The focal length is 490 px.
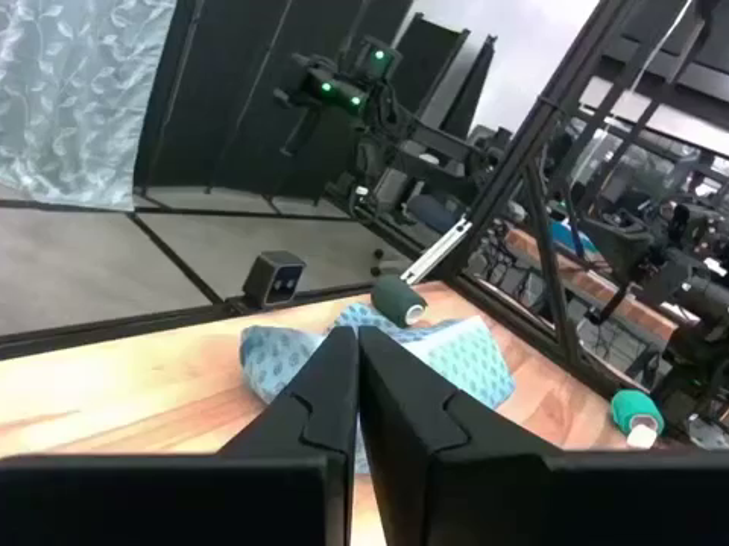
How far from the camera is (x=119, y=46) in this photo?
1913 mm

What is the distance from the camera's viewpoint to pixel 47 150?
6.383 feet

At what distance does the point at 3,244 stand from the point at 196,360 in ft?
5.49

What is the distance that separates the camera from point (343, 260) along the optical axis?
300.8cm

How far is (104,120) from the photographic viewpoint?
201.1 centimetres

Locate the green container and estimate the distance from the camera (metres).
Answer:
[634, 413], 0.641 metres

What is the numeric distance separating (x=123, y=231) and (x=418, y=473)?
2.28 metres

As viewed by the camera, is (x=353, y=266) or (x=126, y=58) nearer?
(x=126, y=58)

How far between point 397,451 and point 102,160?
7.784 ft

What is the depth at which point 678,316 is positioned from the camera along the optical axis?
0.69 metres

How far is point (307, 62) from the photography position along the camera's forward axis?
87.5cm

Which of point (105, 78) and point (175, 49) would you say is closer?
point (105, 78)

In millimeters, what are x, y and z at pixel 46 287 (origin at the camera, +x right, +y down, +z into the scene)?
(-1043, 47, 1529)

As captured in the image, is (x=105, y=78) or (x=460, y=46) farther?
(x=460, y=46)

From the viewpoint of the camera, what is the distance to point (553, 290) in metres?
0.76

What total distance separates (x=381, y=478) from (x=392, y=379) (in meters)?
0.02

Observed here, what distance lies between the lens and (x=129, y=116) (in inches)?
81.17

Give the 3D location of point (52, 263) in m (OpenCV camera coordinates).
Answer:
(-1.104, -0.035, 1.651)
